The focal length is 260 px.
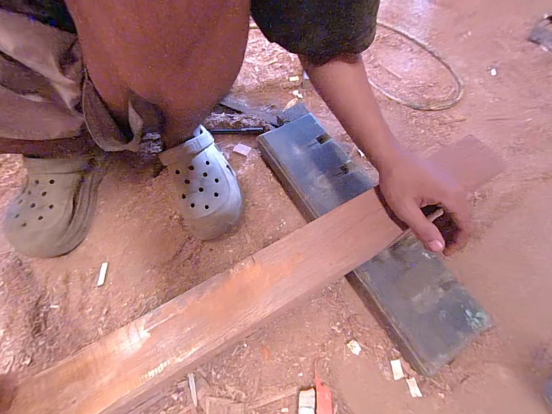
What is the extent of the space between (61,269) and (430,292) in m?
0.60

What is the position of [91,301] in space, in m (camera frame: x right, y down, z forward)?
(-0.300, 0.153, 0.425)

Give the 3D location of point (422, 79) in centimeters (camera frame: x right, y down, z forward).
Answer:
(36.8, -31.9, 65.5)

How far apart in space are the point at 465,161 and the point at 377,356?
0.47 metres

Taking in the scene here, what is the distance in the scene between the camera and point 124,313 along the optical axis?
41.5 centimetres

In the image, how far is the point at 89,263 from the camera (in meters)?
0.46

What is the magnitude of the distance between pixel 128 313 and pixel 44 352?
0.12 m

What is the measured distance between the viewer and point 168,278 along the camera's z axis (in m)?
0.44

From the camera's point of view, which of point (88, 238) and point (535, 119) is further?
point (535, 119)

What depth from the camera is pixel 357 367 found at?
0.38 metres

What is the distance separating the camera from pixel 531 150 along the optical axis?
1.936 ft

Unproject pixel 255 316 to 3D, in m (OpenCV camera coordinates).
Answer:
(-0.021, 0.113, 0.267)

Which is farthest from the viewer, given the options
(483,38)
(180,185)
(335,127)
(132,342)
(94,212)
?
(483,38)

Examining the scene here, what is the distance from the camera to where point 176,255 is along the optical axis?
1.514 ft

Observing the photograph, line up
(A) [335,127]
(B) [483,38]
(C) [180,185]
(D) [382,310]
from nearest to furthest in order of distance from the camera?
(D) [382,310] < (C) [180,185] < (A) [335,127] < (B) [483,38]

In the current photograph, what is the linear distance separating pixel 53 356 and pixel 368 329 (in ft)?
1.56

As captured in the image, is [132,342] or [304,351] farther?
[304,351]

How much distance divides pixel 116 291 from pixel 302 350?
31.7 cm

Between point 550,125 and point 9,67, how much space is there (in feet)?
3.32

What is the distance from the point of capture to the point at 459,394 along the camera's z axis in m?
0.37

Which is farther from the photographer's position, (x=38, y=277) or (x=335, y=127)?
(x=335, y=127)

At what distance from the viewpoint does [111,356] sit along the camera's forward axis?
252 mm

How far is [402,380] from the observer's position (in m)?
0.38
